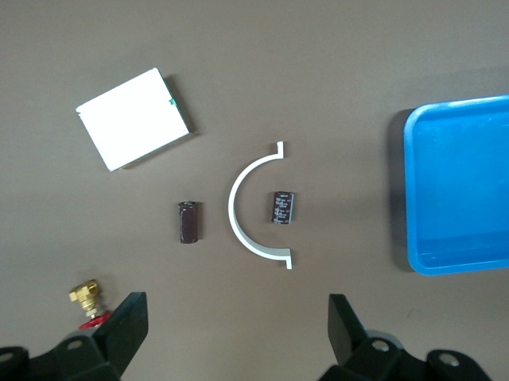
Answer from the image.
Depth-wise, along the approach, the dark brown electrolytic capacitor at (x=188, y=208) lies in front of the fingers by 309 mm.
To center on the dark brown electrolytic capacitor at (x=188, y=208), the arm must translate left.
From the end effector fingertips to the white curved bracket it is 329 mm.
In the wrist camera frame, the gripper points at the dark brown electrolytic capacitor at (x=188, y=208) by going up.
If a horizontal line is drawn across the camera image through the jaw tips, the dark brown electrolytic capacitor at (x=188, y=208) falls above it.
